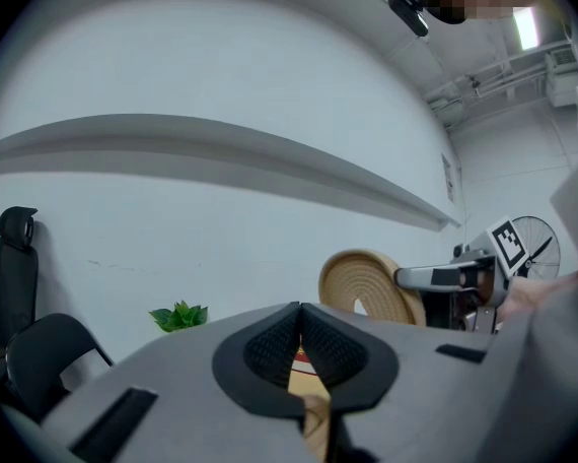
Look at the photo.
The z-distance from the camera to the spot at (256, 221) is 604 millimeters.
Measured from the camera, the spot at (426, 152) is 985 millimeters away.
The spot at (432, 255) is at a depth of 1244 millimeters.
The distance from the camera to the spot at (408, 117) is 900 millimeters.
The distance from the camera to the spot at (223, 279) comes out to 557 millimeters.
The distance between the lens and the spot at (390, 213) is 938 millimeters.
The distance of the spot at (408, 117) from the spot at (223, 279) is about 1757 millimeters.
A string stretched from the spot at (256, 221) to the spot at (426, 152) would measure 1575 millimeters.
